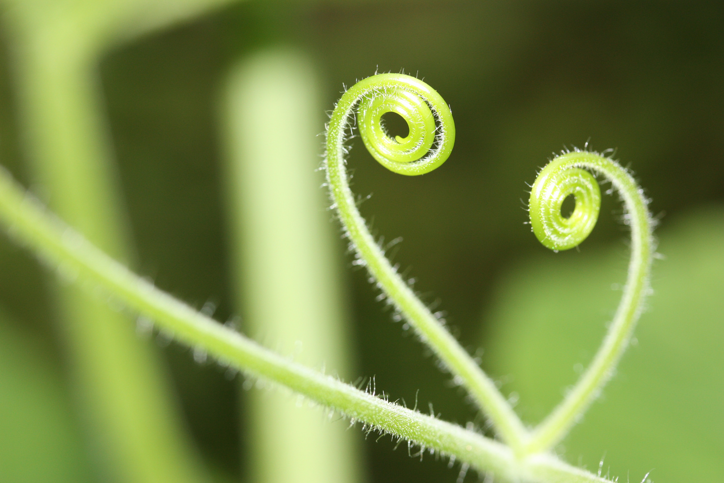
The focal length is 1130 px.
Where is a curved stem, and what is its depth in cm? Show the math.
Pixel: (389, 273)
Edges: (337, 106), (514, 447)
Span in pixels = sqrt((514 - 337)**2 + (447 - 106)**2) = 384 px
Physical span ~ 2.4 cm
Distance = focal length * physical span / span in pixels = 1130 * 2.4 / 384 = 7.1 cm
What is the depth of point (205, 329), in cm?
7.6
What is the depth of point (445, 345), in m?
0.071
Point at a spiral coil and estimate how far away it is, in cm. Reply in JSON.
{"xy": [416, 117], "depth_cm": 6.6}
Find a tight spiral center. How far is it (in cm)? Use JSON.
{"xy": [553, 203], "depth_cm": 6.7}
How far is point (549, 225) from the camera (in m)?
0.067
